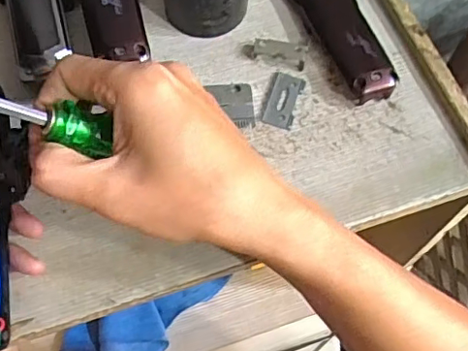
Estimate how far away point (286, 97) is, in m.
0.36
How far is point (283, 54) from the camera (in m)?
0.37
